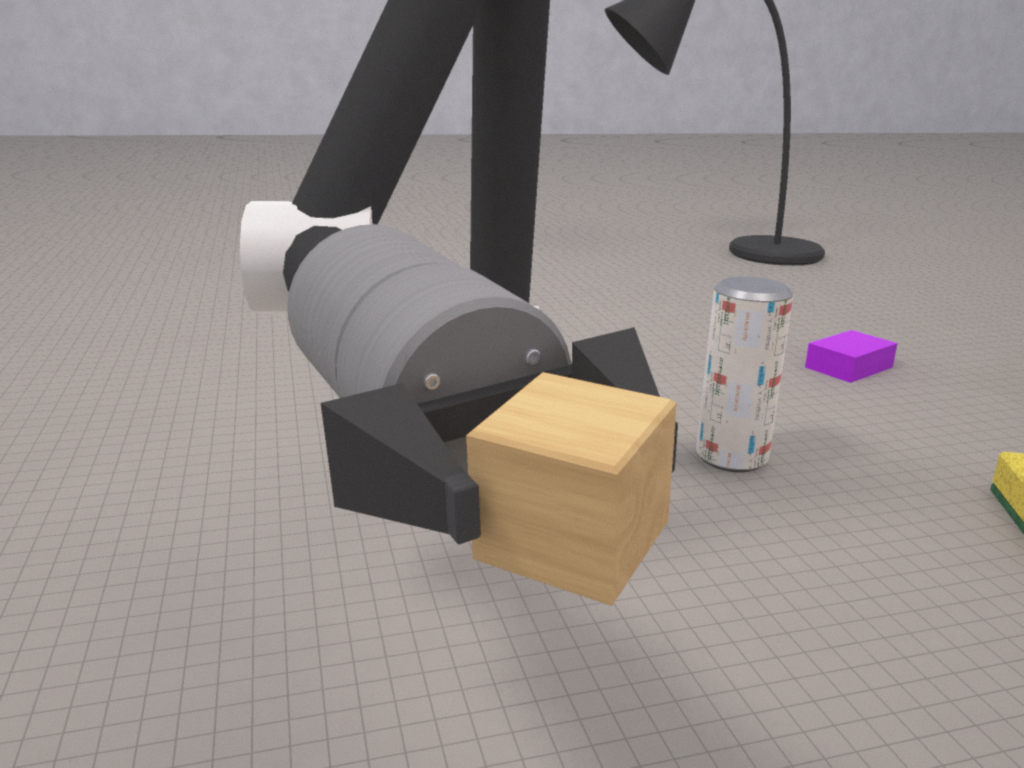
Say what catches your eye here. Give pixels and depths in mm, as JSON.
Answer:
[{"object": "block", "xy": [850, 355], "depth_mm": 781}, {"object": "cube", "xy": [573, 483], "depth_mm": 194}]

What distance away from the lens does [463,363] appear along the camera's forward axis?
250 mm

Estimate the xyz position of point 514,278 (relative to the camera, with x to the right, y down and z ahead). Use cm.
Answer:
(0.2, -6.7, 53.3)

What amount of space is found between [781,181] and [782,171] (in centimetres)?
1.4

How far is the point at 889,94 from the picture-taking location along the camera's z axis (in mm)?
3340

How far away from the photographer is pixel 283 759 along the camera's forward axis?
1.175 ft

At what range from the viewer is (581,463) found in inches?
7.51

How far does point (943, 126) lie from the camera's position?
3458mm

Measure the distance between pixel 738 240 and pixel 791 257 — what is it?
0.337 ft

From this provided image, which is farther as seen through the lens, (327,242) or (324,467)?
(324,467)

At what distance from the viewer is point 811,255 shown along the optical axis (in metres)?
1.22

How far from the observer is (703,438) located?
2.026 ft

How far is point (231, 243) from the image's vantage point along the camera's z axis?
4.175 feet

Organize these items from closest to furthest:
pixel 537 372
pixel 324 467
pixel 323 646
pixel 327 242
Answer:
pixel 537 372, pixel 327 242, pixel 323 646, pixel 324 467

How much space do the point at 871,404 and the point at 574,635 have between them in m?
0.43

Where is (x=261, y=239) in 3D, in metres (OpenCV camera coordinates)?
(-0.111, -0.064, 0.373)

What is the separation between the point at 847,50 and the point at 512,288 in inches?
126.52

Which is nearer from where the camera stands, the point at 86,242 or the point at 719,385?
the point at 719,385
